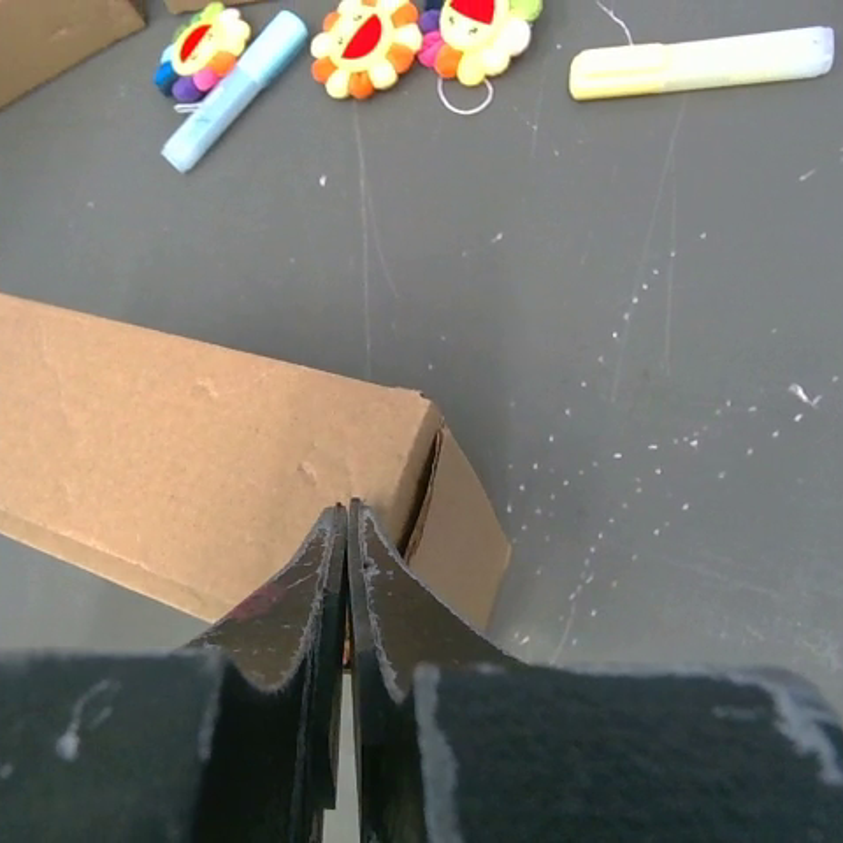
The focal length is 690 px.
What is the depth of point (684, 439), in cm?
31.1
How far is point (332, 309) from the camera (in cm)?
38.3
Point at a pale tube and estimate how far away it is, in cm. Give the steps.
Location: (794, 53)
Endpoints: (699, 42), (704, 89)
Size in pixels = √((704 - 699)² + (89 - 42)²) = 47 px
True size ≈ 2.2 cm
Distance from the camera = focal length · true size / size in pixels = 690 · 2.2 / 47 = 32.3 cm
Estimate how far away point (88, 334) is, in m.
0.199
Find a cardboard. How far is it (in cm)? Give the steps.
Location: (169, 464)
Endpoints: (115, 581), (173, 336)
Size in pixels = √((173 - 115)² + (581 - 336)²) = 252 px
True size ≈ 6.7 cm
Distance from the camera = focal length · true size / size in pixels = 690 · 6.7 / 252 = 18.3 cm
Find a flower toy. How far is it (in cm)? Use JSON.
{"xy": [369, 43], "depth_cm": 39.2}
